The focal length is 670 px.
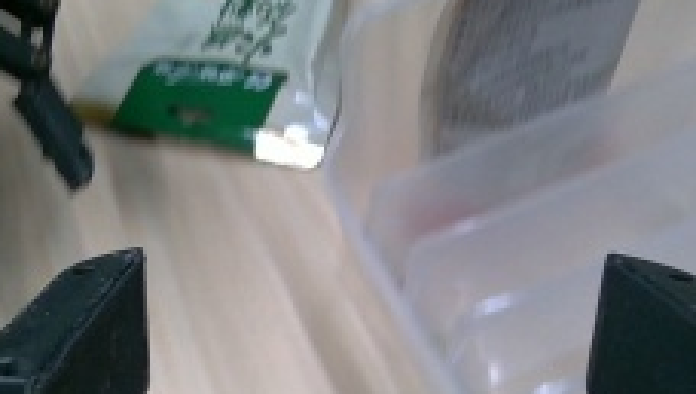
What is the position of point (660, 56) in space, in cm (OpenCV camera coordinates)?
(11.1, -5.0, 24.8)

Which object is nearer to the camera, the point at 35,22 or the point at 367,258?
the point at 367,258

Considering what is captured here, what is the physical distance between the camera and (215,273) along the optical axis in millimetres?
259

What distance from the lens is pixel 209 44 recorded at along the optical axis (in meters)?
0.339

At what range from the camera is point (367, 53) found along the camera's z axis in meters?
0.219

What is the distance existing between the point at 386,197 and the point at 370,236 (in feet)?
0.047

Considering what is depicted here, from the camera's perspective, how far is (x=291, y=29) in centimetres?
33.6

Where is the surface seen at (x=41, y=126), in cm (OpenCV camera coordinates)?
(-10.8, -2.5, 22.8)

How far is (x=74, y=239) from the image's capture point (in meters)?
0.272

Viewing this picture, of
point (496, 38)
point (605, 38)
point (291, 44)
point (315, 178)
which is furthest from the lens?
point (291, 44)

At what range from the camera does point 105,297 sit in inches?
3.11

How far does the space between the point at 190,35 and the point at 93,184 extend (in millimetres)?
102

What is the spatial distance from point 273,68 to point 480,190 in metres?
0.139

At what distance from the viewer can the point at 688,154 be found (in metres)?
0.218

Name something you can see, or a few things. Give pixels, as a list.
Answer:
- tray wall (422, 303)

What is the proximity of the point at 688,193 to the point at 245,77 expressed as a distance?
191 mm

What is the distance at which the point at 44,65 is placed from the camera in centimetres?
22.9

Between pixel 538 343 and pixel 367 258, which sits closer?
pixel 367 258
